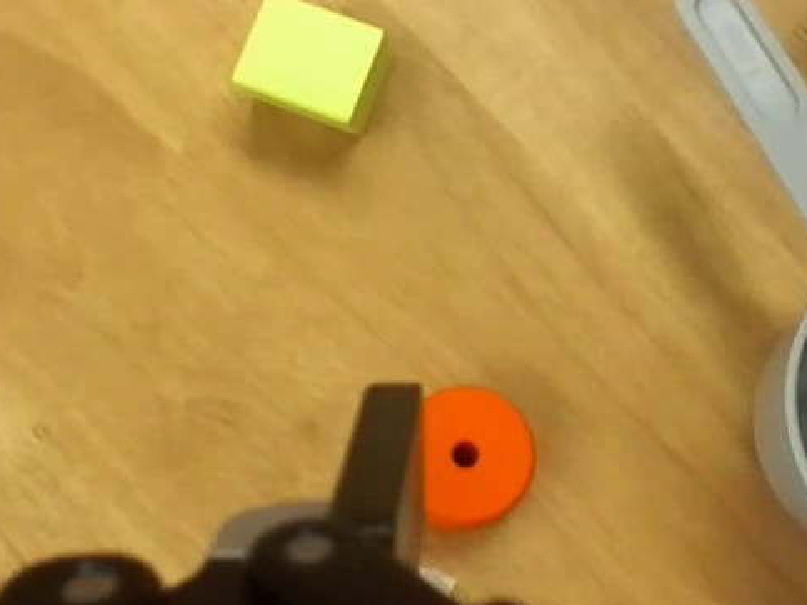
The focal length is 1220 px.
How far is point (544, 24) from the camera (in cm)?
36.8
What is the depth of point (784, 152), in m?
0.301
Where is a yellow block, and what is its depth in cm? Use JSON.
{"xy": [315, 52], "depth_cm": 33.2}
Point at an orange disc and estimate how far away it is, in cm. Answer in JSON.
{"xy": [479, 440], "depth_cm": 32.2}
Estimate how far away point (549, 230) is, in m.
0.356
